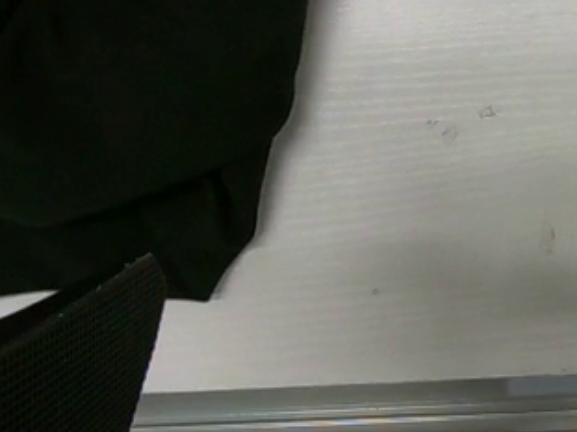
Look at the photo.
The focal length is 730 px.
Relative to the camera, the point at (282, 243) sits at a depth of 28.2 centimetres.
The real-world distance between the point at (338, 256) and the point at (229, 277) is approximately 4.5 centimetres.
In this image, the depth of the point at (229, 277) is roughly 29.3 centimetres.
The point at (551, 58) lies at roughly 23.4 centimetres from the camera.
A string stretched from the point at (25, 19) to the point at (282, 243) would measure 12.1 centimetres.
